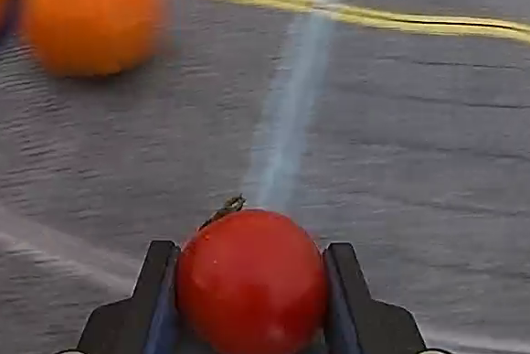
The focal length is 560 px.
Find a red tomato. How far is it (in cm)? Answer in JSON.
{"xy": [252, 286], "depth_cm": 9.7}
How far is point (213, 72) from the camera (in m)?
0.17
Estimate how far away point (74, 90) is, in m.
0.17
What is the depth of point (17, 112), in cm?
16.1
